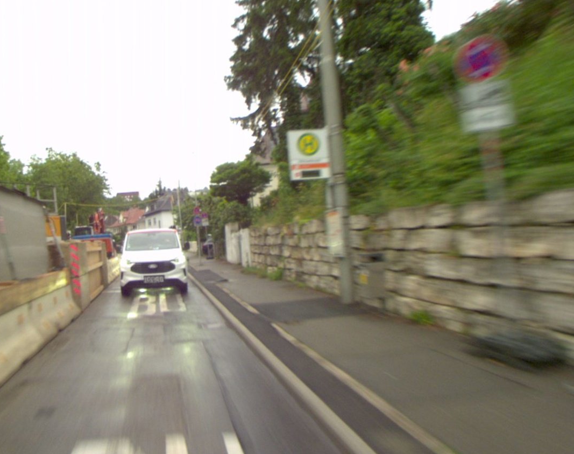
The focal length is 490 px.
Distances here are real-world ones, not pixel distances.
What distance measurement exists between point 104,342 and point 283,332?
2.97m

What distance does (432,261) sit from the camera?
23.8 ft

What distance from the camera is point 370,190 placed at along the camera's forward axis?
459 inches

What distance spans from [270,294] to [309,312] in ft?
9.89

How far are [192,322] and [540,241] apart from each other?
19.4 feet

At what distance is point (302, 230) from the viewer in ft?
44.7

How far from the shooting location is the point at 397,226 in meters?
8.66

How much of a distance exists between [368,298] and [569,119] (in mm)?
3254

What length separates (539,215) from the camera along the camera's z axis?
19.1 feet

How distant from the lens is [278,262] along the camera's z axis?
15751 mm

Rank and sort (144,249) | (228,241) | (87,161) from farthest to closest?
1. (87,161)
2. (228,241)
3. (144,249)

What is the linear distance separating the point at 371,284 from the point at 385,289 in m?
0.55

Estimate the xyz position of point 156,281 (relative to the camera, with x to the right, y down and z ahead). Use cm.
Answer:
(-367, 152, 1303)

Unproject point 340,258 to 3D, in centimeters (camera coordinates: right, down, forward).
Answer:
(80, 57, 925)

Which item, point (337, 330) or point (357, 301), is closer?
point (337, 330)

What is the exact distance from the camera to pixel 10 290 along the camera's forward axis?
6.33 meters

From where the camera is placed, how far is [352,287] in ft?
31.1

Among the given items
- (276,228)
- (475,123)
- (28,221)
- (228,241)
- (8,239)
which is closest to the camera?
(475,123)

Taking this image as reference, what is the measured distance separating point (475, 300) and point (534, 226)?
1.13 metres

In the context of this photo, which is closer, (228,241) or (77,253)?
(77,253)

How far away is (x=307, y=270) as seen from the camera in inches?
507

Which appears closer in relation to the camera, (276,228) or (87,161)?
(276,228)

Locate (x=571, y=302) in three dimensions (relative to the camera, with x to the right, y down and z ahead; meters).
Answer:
(2.45, 0.71, 5.35)
